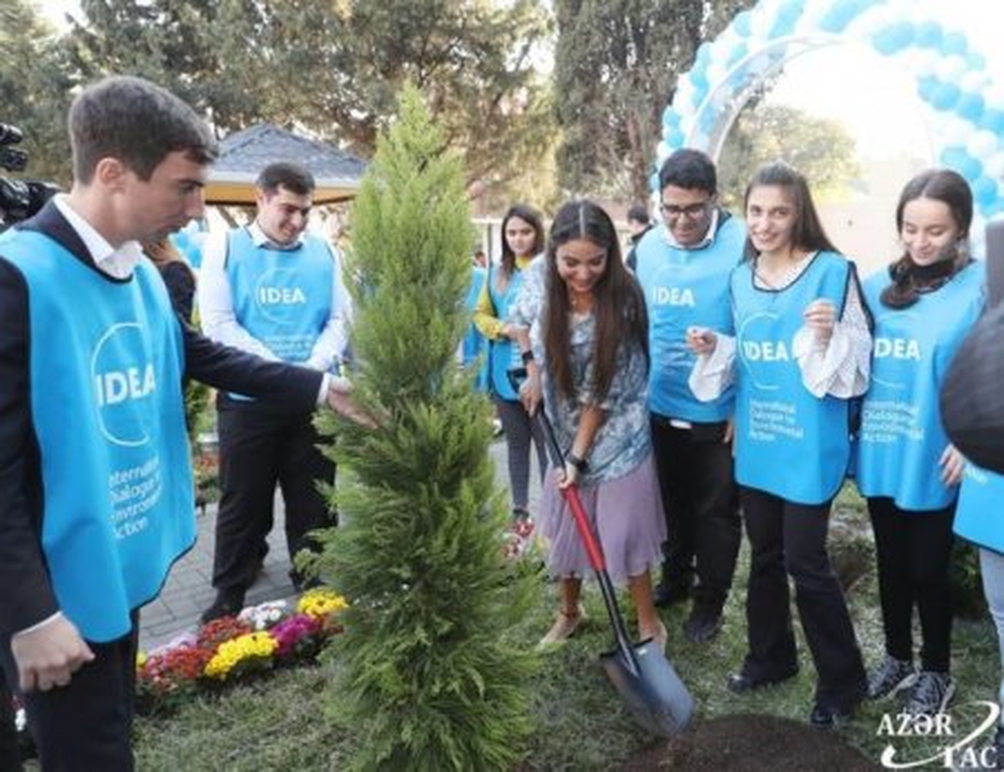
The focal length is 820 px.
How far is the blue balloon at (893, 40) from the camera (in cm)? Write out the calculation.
Endpoints: (873, 45), (914, 28)
True size ≈ 29.9 cm
Size in pixels = √((914 - 873)² + (45 - 28)²) = 44 px
Distance from the camera = focal length × true size / size in pixels = 820 × 29.9 / 44 = 557.2 cm
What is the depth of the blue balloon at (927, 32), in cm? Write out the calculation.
Endpoints: (914, 34), (943, 34)
True size ≈ 18.6 cm
Size in pixels = 943 - 914 = 29 px
Distance from the camera = focal length × true size / size in pixels = 820 × 18.6 / 29 = 525.9 cm
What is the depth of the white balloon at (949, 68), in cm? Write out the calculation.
Endpoints: (935, 66), (968, 66)
True size ≈ 21.0 cm
Size in pixels = 968 - 935 = 33 px
Distance from the camera = focal length × true size / size in pixels = 820 × 21.0 / 33 = 521.8 cm
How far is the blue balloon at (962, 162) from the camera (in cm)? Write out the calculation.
Endpoints: (942, 149), (982, 172)
True size ≈ 28.4 cm
Size in pixels = √((982 - 942)² + (172 - 149)²) = 46 px
Distance from the camera = focal length × true size / size in pixels = 820 × 28.4 / 46 = 506.3 cm
